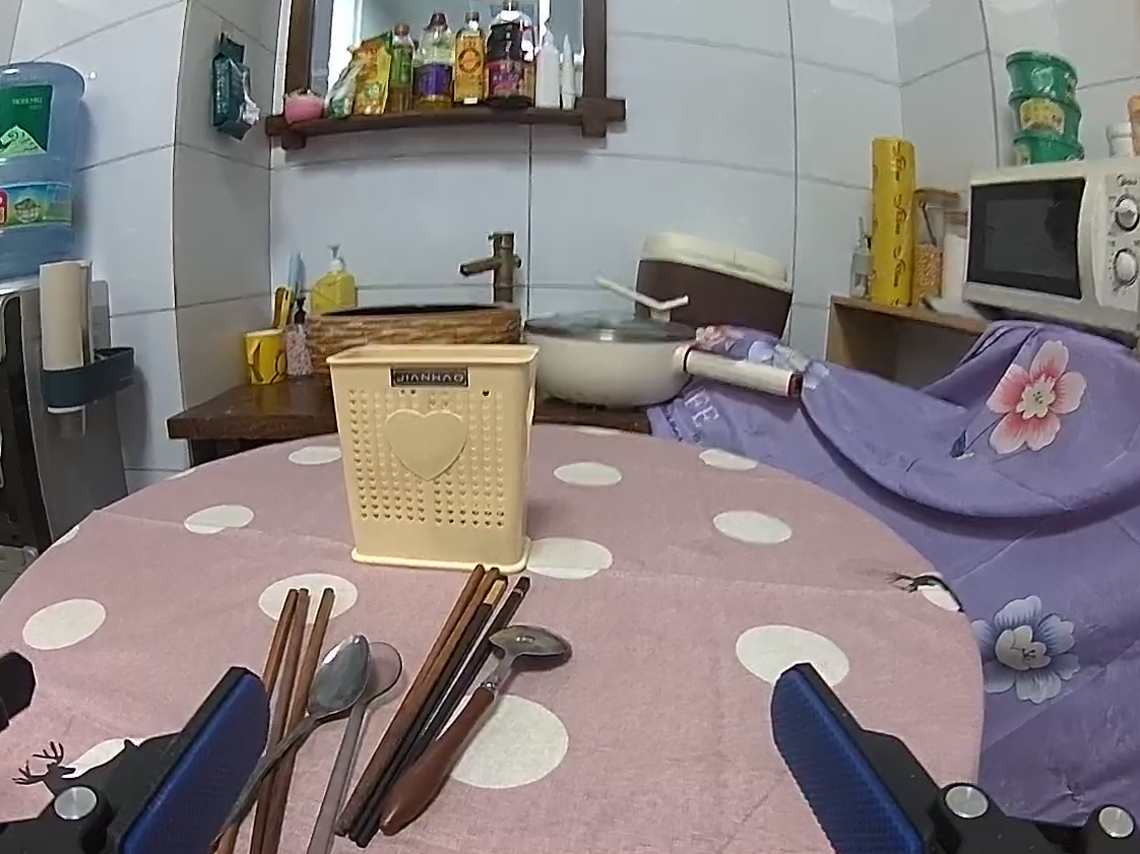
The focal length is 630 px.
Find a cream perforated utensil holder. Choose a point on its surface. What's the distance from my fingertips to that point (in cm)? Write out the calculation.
Where the fingertips would meet: pixel (522, 659), depth ≈ 12.9 cm
Cream perforated utensil holder: pixel (430, 421), depth ≈ 41.9 cm
Forward = object depth - fingertip depth = 41.9 - 12.9 = 29.0 cm
Right of the fingertips ≈ -6.0 cm
Down from the fingertips ≈ -8.1 cm
Distance = √(forward² + right² + down²) = √(29.0² + (-6.0)² + (-8.1)²) = 30.7 cm
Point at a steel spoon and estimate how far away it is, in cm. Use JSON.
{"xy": [385, 659], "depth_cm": 34.3}
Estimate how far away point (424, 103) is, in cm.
109.9
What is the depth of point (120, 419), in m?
1.02
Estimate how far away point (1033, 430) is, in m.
0.57
